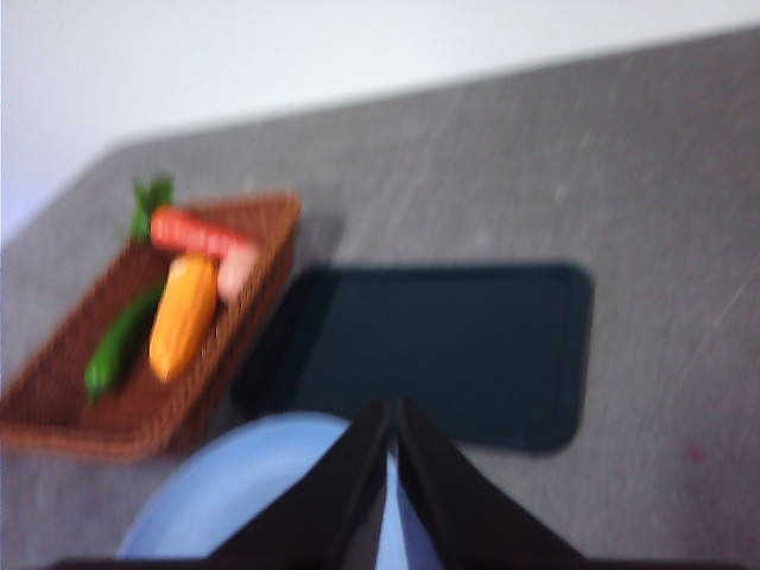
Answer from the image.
Please report the distance between the fingertips and the green pepper at <116, 347>. Measure in centimetres. Leave out the unit. 43.3
Robot, is the light blue plate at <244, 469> under 15 cm from your finger tips? (yes/no) No
How big is the sideways gap from the hand to the yellow-orange corn, and which way in centimetres? left 17.6
How far forward until the jaws are level with the yellow-orange corn in centimetres? Leave out the unit. 32.7
